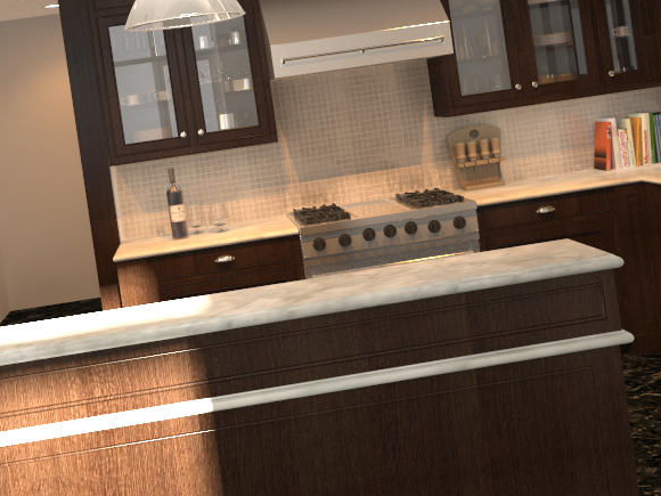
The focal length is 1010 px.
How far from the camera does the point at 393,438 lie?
2489 millimetres

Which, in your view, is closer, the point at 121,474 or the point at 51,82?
the point at 121,474

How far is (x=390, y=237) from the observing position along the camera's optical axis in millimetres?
5139

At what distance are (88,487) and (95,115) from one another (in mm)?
3413

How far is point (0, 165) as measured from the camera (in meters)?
8.85

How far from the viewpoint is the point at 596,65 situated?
5541 millimetres

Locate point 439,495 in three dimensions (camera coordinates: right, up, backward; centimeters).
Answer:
(26, -58, -252)

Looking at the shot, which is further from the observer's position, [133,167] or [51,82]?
[51,82]

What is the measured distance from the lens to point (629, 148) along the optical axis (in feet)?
18.9

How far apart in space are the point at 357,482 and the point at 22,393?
82 centimetres

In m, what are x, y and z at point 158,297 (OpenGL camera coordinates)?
(-0.86, -0.24, -5.07)

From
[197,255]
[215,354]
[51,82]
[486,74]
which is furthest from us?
[51,82]

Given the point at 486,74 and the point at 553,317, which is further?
the point at 486,74

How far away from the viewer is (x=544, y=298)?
2.50 m

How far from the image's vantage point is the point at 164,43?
205 inches

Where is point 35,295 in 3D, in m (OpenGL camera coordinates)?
(-2.66, -0.43, -9.05)

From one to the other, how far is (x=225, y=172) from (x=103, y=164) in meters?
0.68

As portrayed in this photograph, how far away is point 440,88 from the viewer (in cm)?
551

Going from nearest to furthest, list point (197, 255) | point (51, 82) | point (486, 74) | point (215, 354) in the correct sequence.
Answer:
point (215, 354), point (197, 255), point (486, 74), point (51, 82)

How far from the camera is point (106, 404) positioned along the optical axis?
7.78 ft

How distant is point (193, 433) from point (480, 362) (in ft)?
2.29

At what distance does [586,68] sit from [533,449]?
3459mm

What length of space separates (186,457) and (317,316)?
1.48ft
